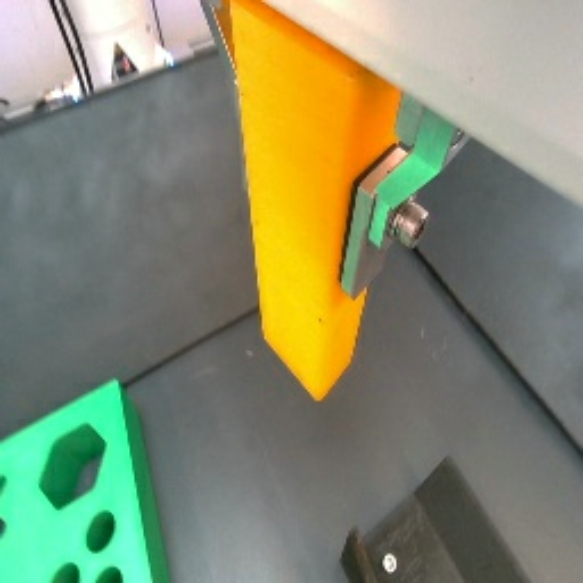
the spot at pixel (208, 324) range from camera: 0.392 m
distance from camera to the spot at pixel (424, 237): 0.430 m
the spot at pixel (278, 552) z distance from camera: 0.296 m
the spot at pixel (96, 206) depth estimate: 0.347 m
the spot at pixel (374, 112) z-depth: 0.101 m
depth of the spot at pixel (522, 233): 0.360 m
